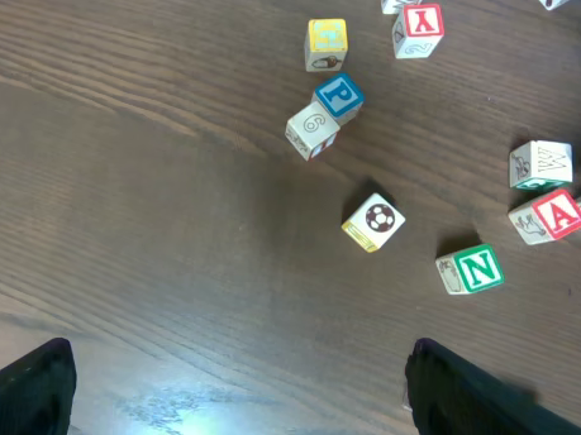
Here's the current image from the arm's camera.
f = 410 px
Q: In the wrist cam view, is the yellow-topped cube at <325, 42> up or down from where the gripper points, and by how much? [m]
A: up by 0.054
Q: In the wrist cam view, is the blue-lettered cube at <339, 96> up or down from where the gripper points, and by how much? [m]
A: up by 0.016
Q: How far ahead along the tool axis is the yellow-topped cube at <325, 42> from the TCP? [m] Number only.
A: 0.292
Q: By how much, and which way, is the yellow-topped cube at <325, 42> off to the side of the gripper? [m]
A: right by 0.073
Q: Does aligning the hand with the blue-lettered cube at <339, 96> involve moving right?
A: yes
